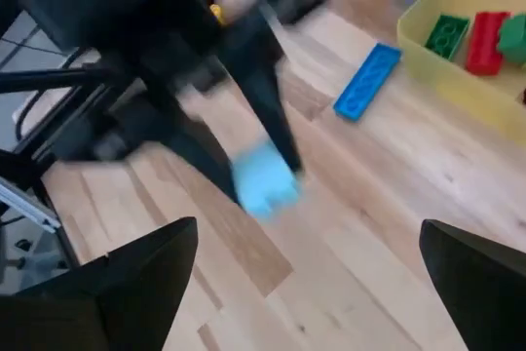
Prompt: If I drag the red block at (x=485, y=58) straight away from the small pale blue block at (x=264, y=178), which way does it move in the image, left or right?
Response: Right.

Prompt: Of the statements the small pale blue block at (x=264, y=178) is nearer or the green block at (x=448, y=33) is nearer, regarding closeness to the lens, which one is an error?
Response: The green block is nearer.

Prompt: If you guide a person sharing the camera's view toward the red block at (x=485, y=58) by clock directions, with 12 straight ahead, is it closer to 3 o'clock or 9 o'clock?
Response: 3 o'clock.

Prompt: Spin the picture half a turn in its own plane. Which side of the small pale blue block at (x=264, y=178) is the green block at (x=448, y=33) on then, left or right?
Response: Left.

Prompt: Someone ordered these by distance from the lens, farthest first: the green block at (x=448, y=33), then the small pale blue block at (x=264, y=178). Is that correct or wrong?
Response: Correct.

